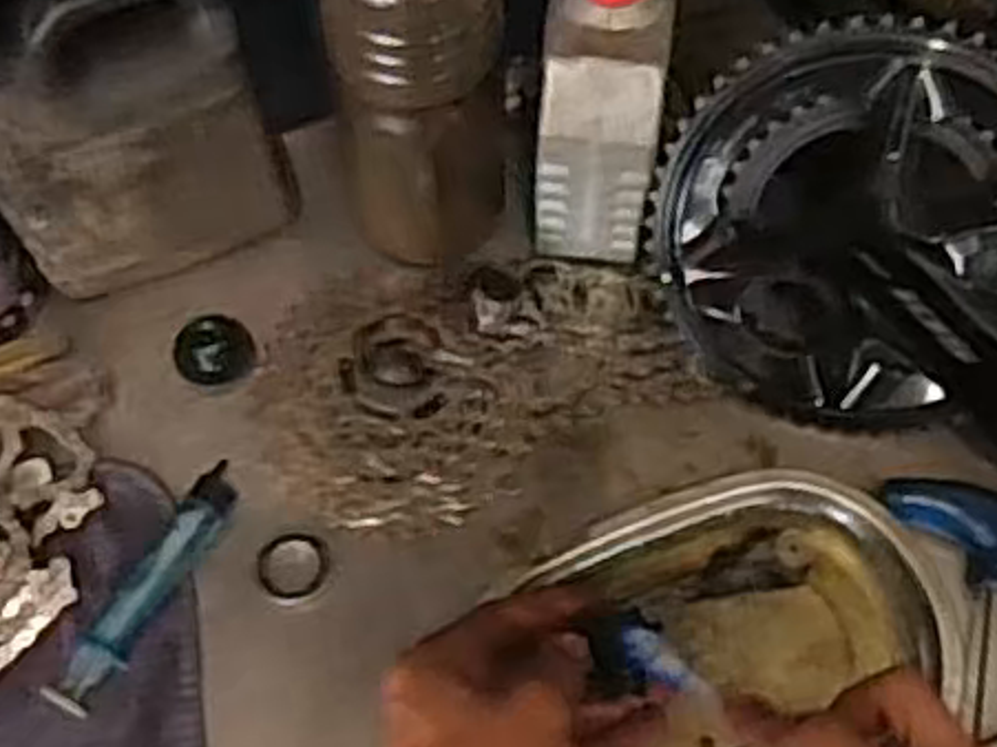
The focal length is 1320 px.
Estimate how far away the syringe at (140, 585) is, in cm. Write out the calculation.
Endpoints: (229, 468), (53, 706)
Actual size ≈ 13.7 cm
Apparent size = √((229 − 53)² + (706 − 468)²) = 296 px
Depth = focal length × actual size ÷ apparent size = 1320 × 13.7 ÷ 296 = 61.1 cm
